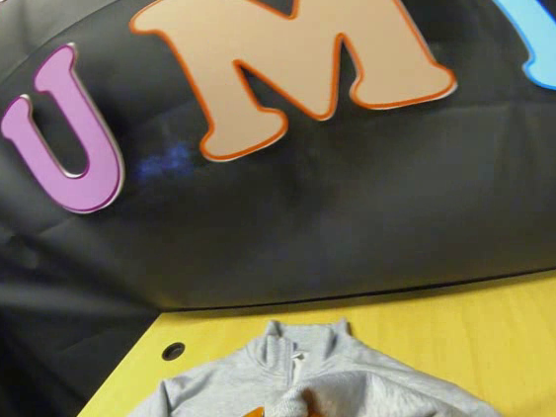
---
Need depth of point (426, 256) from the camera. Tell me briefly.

0.45 m or so.

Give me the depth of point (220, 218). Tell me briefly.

The camera is 0.49 m from point (220, 218).

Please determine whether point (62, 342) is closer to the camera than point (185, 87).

no

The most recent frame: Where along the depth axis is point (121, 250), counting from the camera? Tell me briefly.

Roughly 0.56 m.

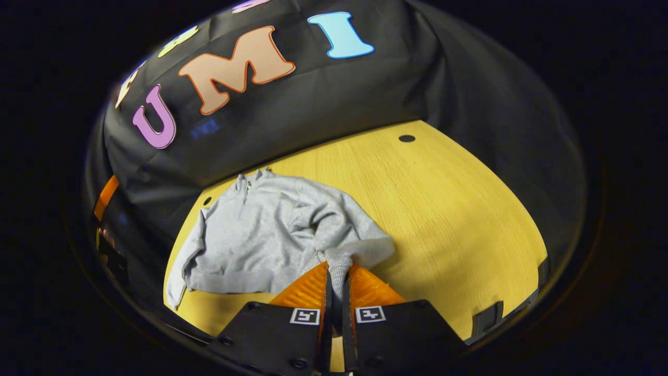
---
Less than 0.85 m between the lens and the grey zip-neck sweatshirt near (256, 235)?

yes

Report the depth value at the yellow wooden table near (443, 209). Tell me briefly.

The camera is 0.28 m from the yellow wooden table near (443, 209).

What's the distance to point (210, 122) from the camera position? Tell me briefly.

I'd say 0.44 m.

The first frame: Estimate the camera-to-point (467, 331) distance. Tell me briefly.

Roughly 0.37 m from the viewpoint.

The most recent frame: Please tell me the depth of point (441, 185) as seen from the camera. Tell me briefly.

It's 0.33 m away.

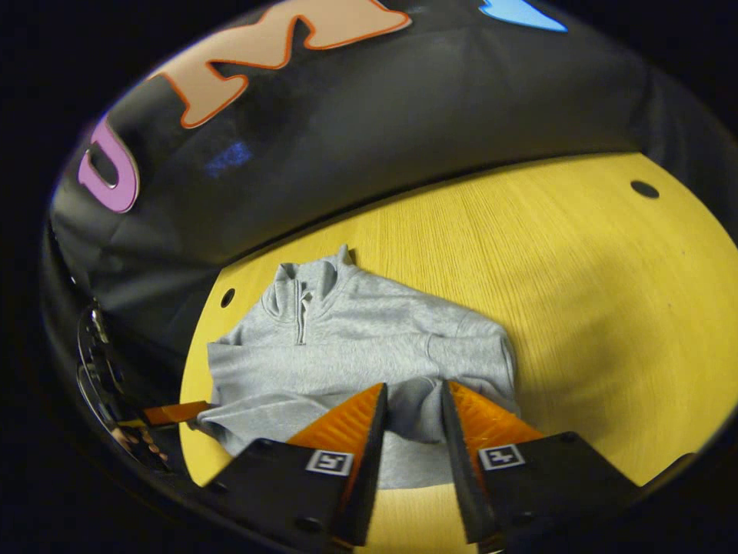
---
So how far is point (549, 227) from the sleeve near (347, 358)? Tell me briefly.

approx 0.30 m

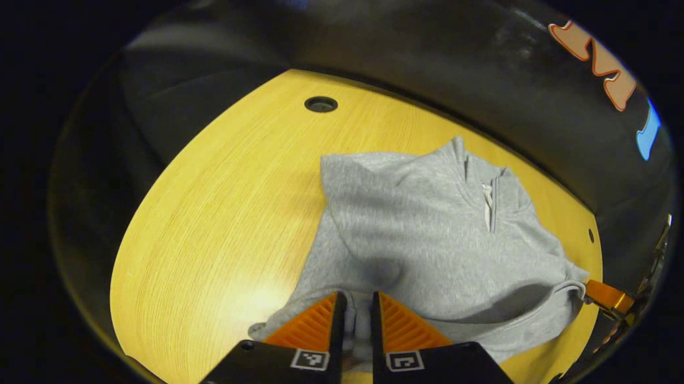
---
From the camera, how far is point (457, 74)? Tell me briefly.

It's roughly 0.27 m from the lens.

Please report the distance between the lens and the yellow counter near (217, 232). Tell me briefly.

Roughly 0.19 m from the viewpoint.

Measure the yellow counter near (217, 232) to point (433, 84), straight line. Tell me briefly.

About 0.42 m, straight-line.

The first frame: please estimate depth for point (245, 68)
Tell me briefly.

Roughly 0.38 m.

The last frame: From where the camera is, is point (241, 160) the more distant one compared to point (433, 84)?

no

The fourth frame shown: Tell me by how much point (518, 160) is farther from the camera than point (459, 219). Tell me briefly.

Close to 0.13 m.

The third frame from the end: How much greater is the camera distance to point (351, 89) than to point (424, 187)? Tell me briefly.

It's 0.12 m deeper.

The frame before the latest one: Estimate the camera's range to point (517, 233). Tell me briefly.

0.26 m, roughly.

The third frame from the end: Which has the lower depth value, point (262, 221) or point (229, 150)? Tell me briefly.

point (262, 221)

